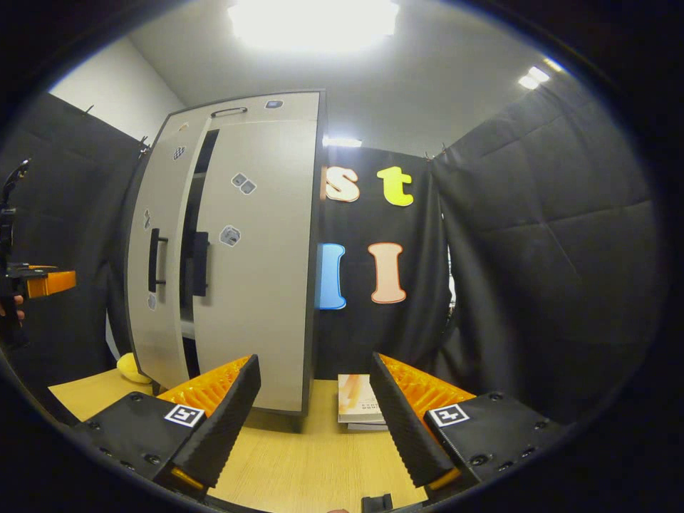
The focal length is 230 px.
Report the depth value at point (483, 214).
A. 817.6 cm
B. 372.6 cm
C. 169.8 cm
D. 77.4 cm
D
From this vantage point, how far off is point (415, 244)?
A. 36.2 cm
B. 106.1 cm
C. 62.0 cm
B
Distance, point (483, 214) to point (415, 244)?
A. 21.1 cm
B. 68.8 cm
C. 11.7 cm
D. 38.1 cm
D
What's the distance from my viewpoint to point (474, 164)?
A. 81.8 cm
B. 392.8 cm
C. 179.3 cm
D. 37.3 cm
A
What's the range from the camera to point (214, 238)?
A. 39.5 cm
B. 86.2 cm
A
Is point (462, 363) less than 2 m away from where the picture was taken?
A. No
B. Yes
B
